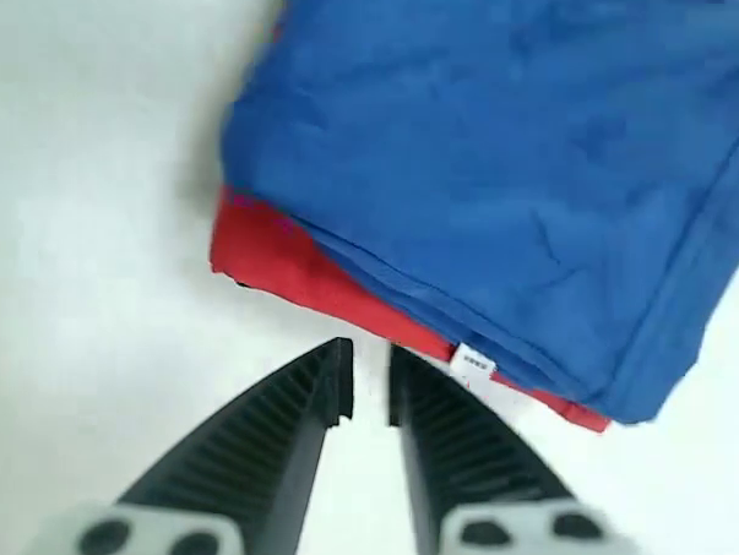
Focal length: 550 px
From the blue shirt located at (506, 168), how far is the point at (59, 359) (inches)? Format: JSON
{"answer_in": 7.4}
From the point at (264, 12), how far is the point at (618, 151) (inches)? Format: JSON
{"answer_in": 5.2}
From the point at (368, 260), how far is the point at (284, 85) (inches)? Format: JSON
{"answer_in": 2.2}
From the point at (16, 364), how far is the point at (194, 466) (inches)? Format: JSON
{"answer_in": 7.0}
